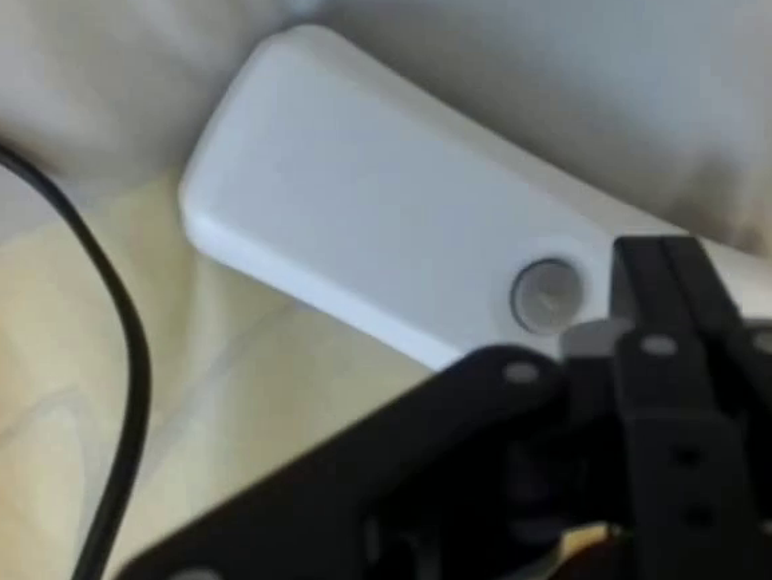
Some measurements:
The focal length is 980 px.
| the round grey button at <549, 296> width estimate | 1.4 cm |
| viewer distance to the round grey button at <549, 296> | 18.5 cm |
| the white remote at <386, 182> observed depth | 17.8 cm |
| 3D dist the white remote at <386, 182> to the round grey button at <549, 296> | 3.8 cm |
